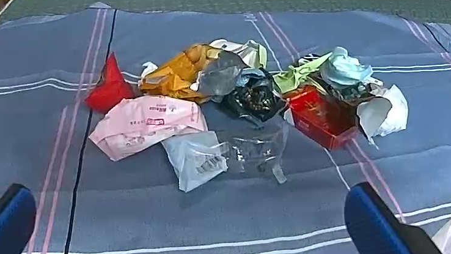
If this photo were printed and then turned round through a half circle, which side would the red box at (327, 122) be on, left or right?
Left
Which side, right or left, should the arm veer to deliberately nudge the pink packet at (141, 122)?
Left
